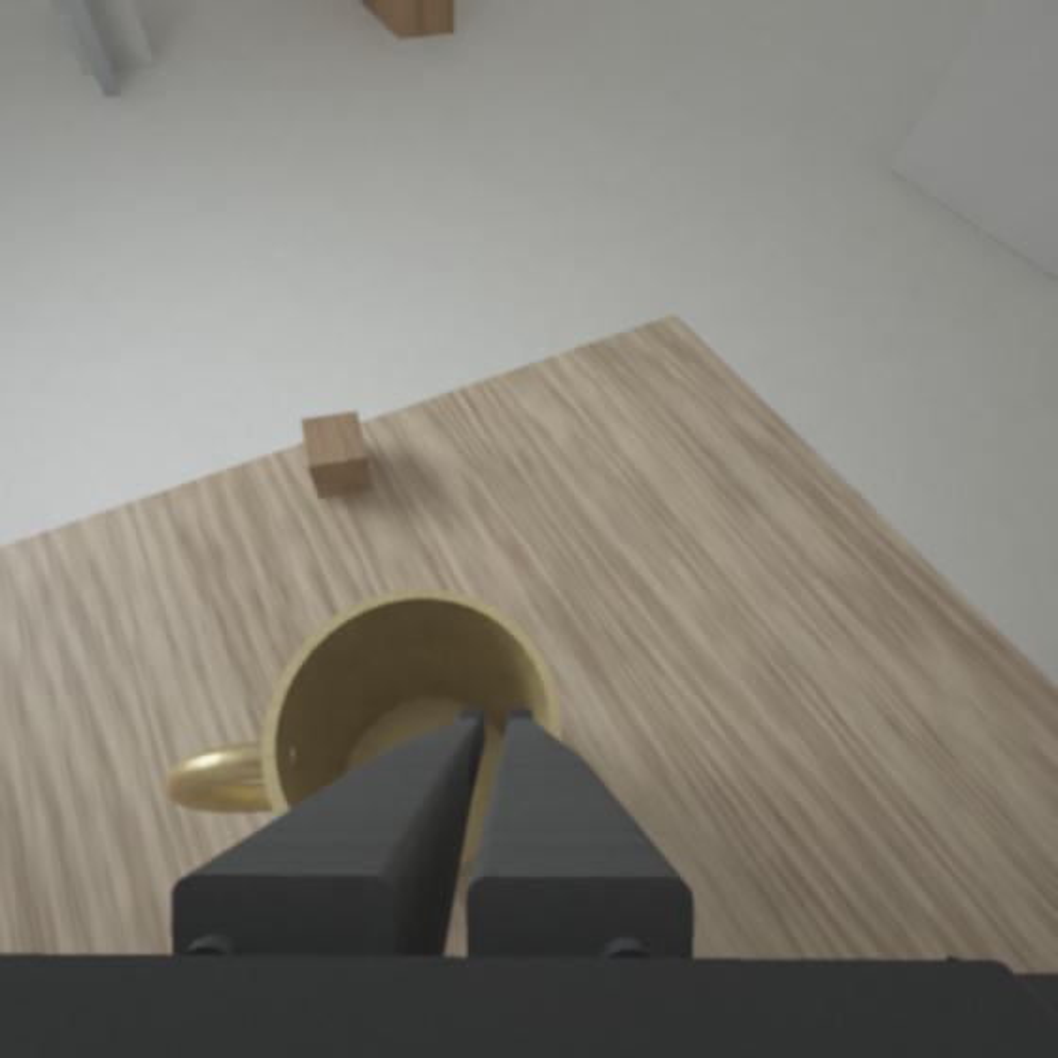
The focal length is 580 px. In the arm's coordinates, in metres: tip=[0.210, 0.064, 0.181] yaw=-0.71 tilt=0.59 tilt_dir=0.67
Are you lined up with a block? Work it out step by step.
Block: pixel (337, 454)
Spot straight below the gripper: (476, 795)
Offset right in the picture: about -0.079 m
Offset up in the picture: about 0.151 m
Picture right, in the arm's axes = (cos(yaw), sin(yaw)) = (cos(-0.71), sin(-0.71)) = (0.758, -0.652)
Picture up, in the arm's axes = (-sin(yaw), cos(yaw)) = (0.652, 0.758)
Move = offset right * picture right + offset up * picture up = -0.079 * (0.758, -0.652) + 0.151 * (0.652, 0.758) = (0.039, 0.166) m
New position = tip + move = (0.210, 0.064) + (0.039, 0.166) = (0.249, 0.230) m
Distance to move = sqrt(0.039^2 + 0.166^2) = 0.171 m
Lined up (within 0.02 m)? 0.171 >= 0.02, so no
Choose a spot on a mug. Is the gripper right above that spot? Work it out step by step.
Mug: pixel (378, 703)
Spot straight below the gripper: (476, 795)
Offset right in the picture: about -0.042 m
Offset up in the picture: about 0.031 m
Picture right, in the arm's axes = (cos(yaw), sin(yaw)) = (cos(-0.71), sin(-0.71)) = (0.758, -0.652)
Picture up, in the arm's axes = (-sin(yaw), cos(yaw)) = (0.652, 0.758)
Move = offset right * picture right + offset up * picture up = -0.042 * (0.758, -0.652) + 0.031 * (0.652, 0.758) = (-0.012, 0.051) m
New position = tip + move = (0.210, 0.064) + (-0.012, 0.051) = (0.198, 0.115) m
Distance to move = sqrt((-0.012)^2 + 0.051^2) = 0.052 m
Lined up (within 0.02 m)? 0.052 >= 0.02, so no
